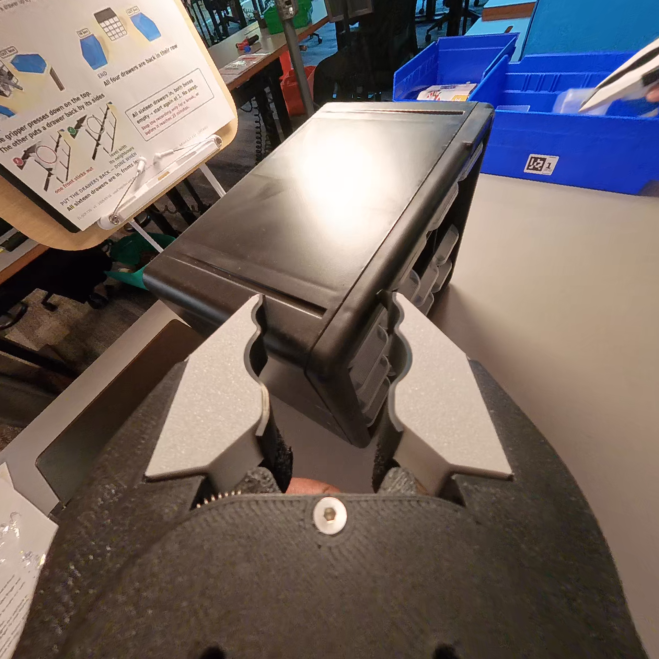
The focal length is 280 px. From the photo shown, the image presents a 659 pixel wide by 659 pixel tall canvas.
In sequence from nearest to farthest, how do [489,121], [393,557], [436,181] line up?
[393,557] < [436,181] < [489,121]

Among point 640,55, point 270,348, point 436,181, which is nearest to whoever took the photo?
point 270,348

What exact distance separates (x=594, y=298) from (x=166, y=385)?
0.463 metres

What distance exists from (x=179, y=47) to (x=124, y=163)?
170mm

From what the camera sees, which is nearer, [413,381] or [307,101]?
[413,381]

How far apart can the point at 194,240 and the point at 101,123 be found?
0.285 meters

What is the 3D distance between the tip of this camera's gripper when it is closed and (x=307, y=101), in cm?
69.5

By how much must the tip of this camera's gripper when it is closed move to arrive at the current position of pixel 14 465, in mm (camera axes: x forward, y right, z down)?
(219, -424, 199)

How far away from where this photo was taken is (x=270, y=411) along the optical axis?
7.7 cm

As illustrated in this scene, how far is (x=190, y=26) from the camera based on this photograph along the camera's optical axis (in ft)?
1.203

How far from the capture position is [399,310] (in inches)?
4.70

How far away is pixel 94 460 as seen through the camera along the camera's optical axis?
1.163 ft

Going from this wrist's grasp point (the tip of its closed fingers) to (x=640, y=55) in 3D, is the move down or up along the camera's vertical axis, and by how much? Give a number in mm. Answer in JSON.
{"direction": "up", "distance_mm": 328}

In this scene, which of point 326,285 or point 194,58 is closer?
point 326,285

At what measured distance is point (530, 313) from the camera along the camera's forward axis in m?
0.349

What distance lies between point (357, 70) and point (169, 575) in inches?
107.09

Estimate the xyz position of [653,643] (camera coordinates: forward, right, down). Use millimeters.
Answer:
(199, 233, 225)

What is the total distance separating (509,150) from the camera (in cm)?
45.8

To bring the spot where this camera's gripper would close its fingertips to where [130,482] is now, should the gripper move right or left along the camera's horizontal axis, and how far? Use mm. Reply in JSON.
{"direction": "left", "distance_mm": 43}

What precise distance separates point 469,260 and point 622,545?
337mm

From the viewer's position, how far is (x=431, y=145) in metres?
0.202

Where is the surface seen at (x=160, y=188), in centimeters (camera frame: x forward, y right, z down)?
(38.3, -23.4, -19.5)

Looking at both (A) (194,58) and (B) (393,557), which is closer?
(B) (393,557)

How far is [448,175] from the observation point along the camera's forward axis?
0.185m

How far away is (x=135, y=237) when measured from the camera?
188.6cm

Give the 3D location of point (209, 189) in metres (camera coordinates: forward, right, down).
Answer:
(2.450, -1.060, -1.236)

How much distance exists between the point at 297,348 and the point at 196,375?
0.056 m
